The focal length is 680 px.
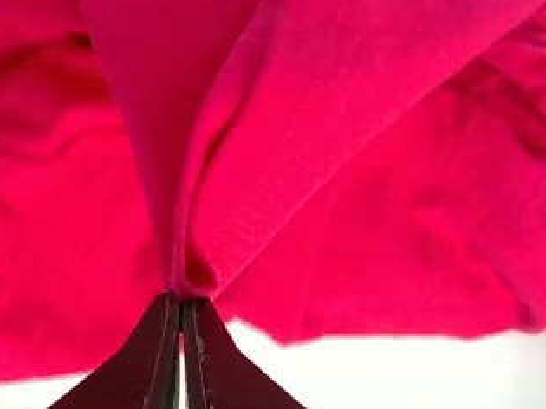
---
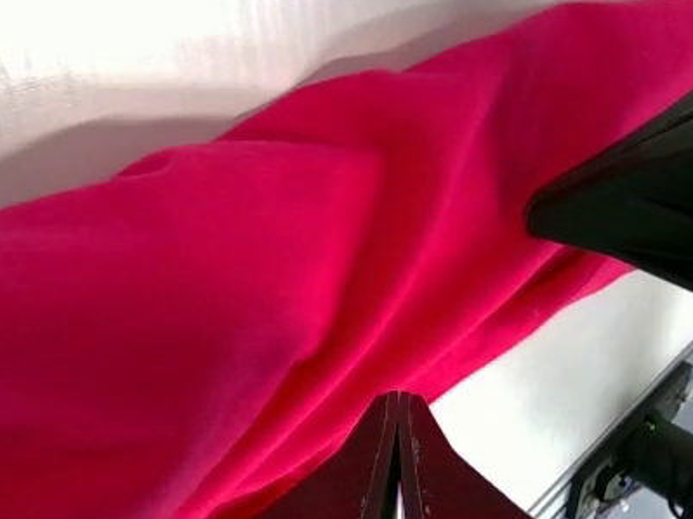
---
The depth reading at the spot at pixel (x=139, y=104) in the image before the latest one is 177 mm.
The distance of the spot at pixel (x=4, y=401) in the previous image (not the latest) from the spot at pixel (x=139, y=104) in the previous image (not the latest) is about 190 mm.
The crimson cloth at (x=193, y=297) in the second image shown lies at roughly 153 mm from the camera.
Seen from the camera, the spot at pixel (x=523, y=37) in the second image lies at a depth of 236 mm.
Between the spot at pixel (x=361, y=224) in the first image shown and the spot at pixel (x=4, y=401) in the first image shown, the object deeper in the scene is the spot at pixel (x=361, y=224) in the first image shown.
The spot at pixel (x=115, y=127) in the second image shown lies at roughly 158 mm from the camera.
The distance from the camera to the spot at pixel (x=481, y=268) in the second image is 229 mm.
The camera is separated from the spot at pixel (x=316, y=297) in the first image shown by 355 mm.
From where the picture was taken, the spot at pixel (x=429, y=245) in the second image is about 198 mm away.
